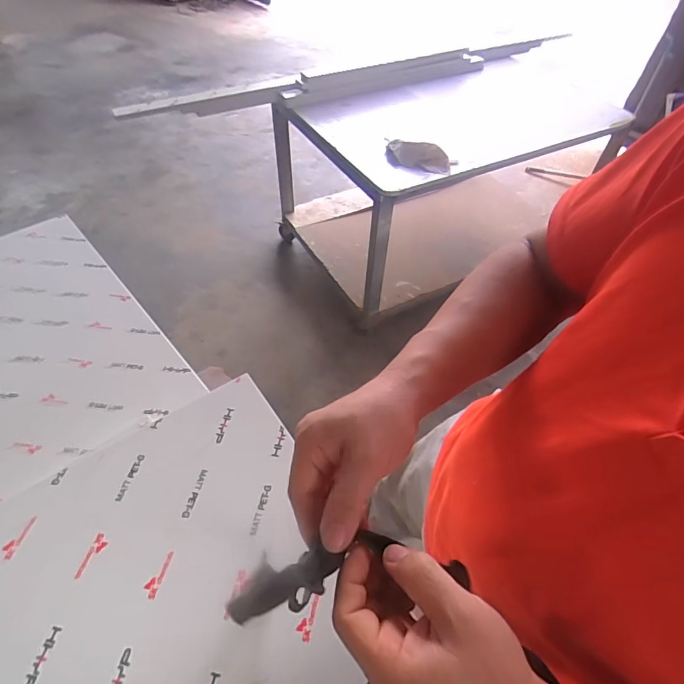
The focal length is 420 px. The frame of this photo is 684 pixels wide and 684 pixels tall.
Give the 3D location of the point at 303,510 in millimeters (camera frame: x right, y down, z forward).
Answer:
(-28, 121, 306)

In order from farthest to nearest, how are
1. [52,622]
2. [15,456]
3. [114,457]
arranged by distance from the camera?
[15,456]
[114,457]
[52,622]

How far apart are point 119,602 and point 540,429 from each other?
1.433 ft

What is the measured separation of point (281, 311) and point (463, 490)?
5.351 feet

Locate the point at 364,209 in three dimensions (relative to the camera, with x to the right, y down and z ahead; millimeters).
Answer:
(122, -717, 2265)

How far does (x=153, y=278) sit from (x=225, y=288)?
0.37 m

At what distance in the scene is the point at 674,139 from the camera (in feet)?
0.92

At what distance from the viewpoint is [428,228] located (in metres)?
2.07

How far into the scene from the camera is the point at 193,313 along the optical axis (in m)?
1.96

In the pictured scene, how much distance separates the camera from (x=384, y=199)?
1278mm

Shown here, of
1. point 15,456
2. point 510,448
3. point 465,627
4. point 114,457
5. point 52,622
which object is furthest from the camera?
point 15,456

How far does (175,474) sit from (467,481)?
33.8cm

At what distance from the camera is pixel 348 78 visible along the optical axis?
5.362ft

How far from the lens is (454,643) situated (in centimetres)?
24.1

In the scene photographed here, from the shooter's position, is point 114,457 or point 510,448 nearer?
point 510,448

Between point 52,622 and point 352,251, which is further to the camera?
point 352,251

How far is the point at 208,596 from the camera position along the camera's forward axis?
43.5cm

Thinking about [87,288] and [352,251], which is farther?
[352,251]

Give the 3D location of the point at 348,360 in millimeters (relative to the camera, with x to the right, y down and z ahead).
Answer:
(29, 83, 1885)

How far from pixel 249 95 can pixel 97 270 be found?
1010 millimetres

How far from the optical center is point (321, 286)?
218.2 centimetres

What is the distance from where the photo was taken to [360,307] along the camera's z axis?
1799mm

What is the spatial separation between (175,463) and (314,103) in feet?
5.13
